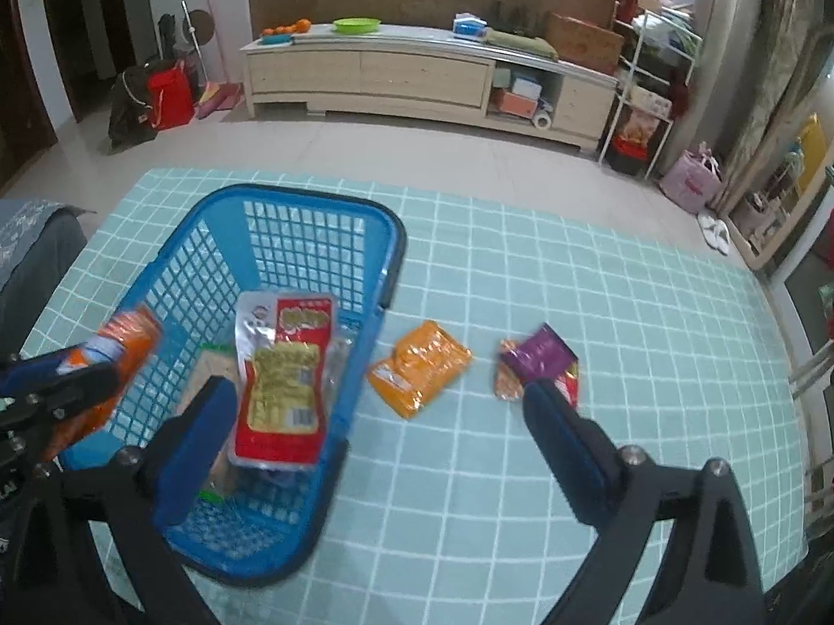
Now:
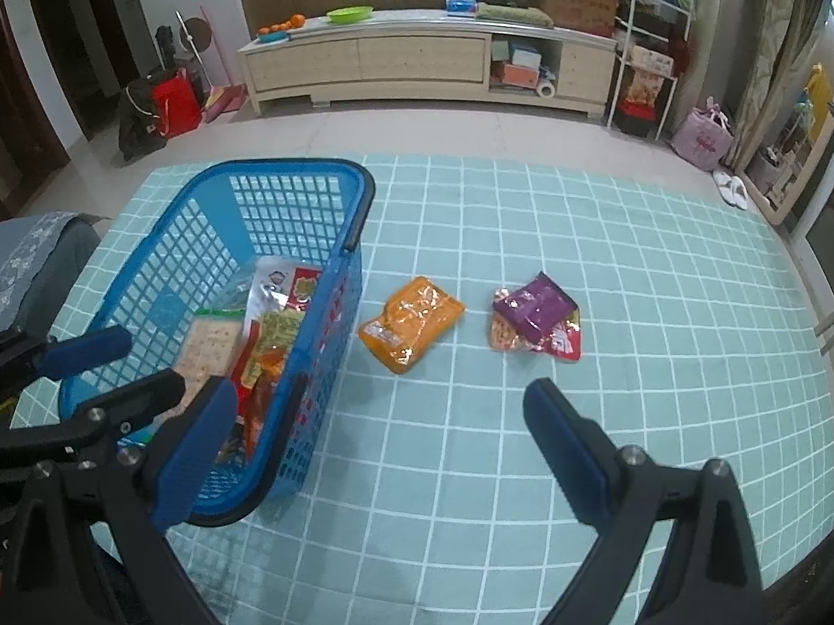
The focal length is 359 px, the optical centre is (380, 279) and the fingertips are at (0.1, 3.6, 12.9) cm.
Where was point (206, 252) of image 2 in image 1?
[211, 278]
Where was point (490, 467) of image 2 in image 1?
[492, 510]
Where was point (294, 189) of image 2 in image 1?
[314, 223]
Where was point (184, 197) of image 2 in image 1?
[194, 218]
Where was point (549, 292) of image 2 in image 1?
[552, 344]
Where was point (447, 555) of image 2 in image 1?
[449, 591]
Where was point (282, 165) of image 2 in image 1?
[304, 198]
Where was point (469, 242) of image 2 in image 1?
[476, 287]
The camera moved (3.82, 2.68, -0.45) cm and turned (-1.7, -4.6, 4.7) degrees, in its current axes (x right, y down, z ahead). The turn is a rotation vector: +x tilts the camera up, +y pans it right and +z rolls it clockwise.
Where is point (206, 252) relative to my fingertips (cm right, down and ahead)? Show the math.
Match in image 1: (211, 278)
Lens distortion: too large to triangulate
Depth by eye ≈ 30.6 cm
Right of the camera ≈ -16.3 cm
Down from the camera ≈ -2.5 cm
Offset = (right, down, depth) - fingertips = (-16.3, -2.5, 30.6) - (0.1, 3.6, 12.9) = (-16.4, -6.1, 17.7) cm
Between the fingers? no
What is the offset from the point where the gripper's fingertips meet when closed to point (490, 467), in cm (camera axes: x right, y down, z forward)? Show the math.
Match in image 1: (492, 510)
Lens distortion: too large to triangulate
Depth by eye ≈ 22.6 cm
Right of the camera ≈ 8.0 cm
Down from the camera ≈ 13.7 cm
Offset = (right, down, depth) - fingertips = (8.0, 13.7, 22.6) - (0.1, 3.6, 12.9) = (7.9, 10.1, 9.7) cm
Between the fingers? no
